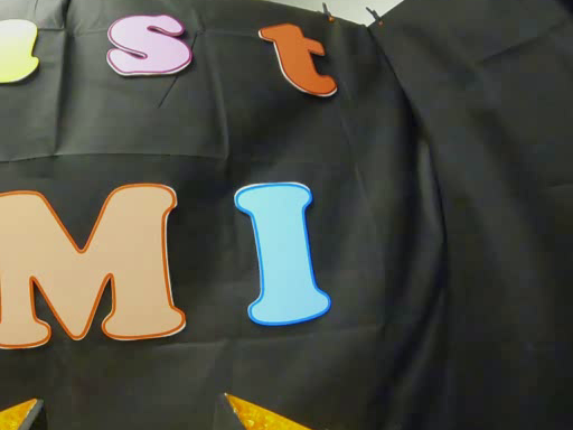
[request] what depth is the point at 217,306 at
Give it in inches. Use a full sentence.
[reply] The point at 217,306 sits 25.2 in from the camera.
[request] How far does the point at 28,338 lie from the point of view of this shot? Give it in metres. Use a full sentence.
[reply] The estimated depth of the point at 28,338 from the camera is 0.470 m.
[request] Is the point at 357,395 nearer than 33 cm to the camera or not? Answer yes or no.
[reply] no
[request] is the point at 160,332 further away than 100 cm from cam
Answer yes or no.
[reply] no
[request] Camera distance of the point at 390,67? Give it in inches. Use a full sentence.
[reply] The point at 390,67 appears at a camera distance of 43.9 in.
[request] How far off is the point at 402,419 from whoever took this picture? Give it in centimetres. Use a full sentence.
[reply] The distance between the lens and the point at 402,419 is 77.0 cm.
